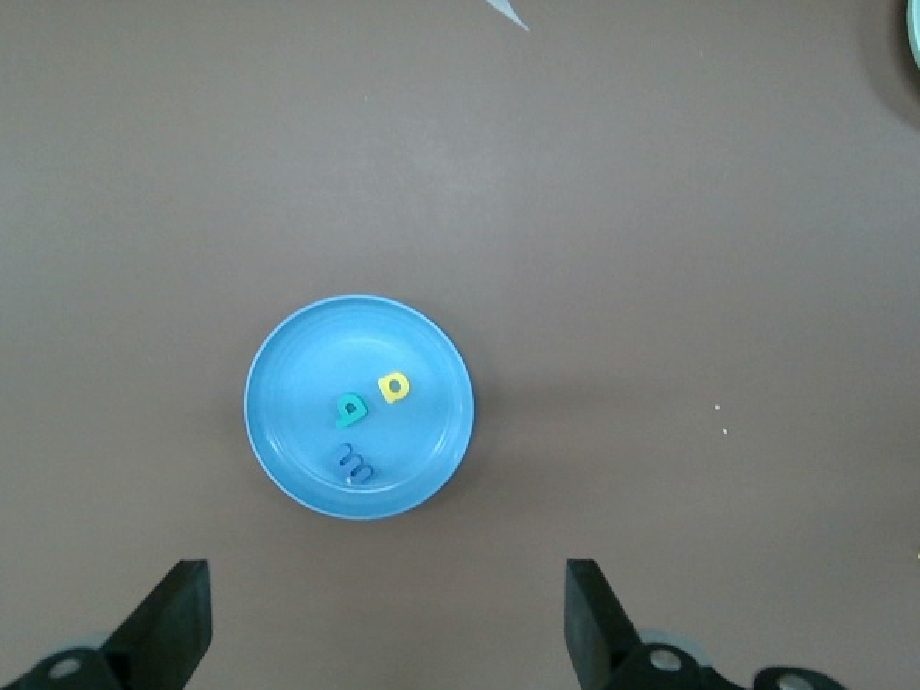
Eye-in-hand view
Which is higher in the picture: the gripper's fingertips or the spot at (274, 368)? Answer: In the picture, the spot at (274, 368) appears higher than the gripper's fingertips.
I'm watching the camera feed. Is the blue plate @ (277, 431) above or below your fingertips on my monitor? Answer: In the frame, the blue plate @ (277, 431) is above the fingertips.
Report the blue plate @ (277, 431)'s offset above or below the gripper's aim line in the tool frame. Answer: Shift 4.5 cm down.
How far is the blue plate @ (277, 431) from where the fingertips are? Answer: Looks like 38.7 cm.
